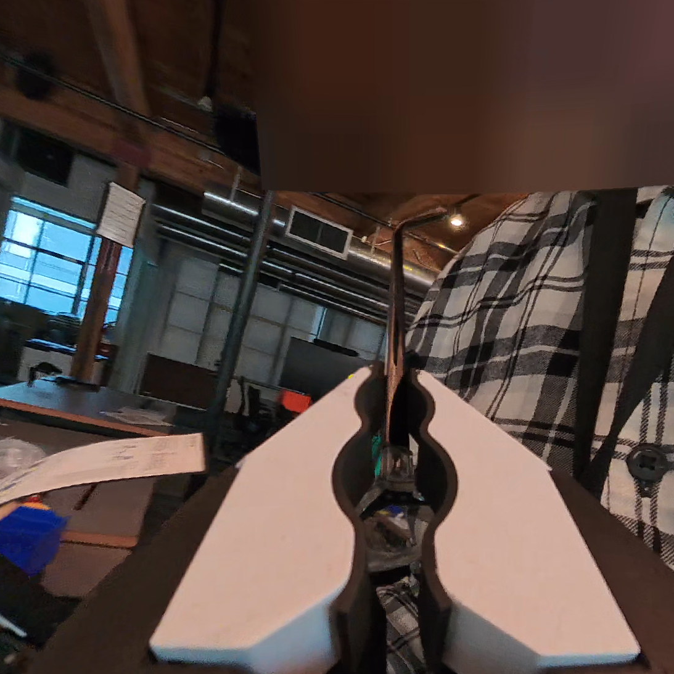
Order the spot at (x=140, y=57) and the spot at (x=425, y=484) by distance to the camera: which is closest? Tell me briefly. -> The spot at (x=425, y=484), I think.
Please determine how far apart the spot at (x=140, y=57) and the spot at (x=66, y=589) are. In millimetres, please. Tell me briefly. -> roughly 4796 mm
Say the depth of the spot at (x=234, y=188). In millimetres, please. Tell me briefly. -> That's 5513 mm.
